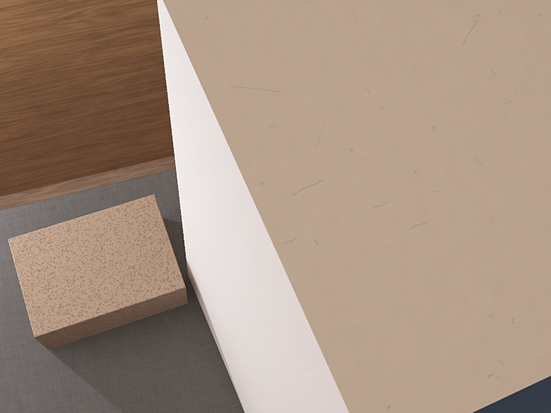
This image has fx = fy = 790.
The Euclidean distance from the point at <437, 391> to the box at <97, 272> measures 553 millimetres.
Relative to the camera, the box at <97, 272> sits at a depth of 821 millimetres.
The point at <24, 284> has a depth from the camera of 811 millimetres.
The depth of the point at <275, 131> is 365 millimetres.
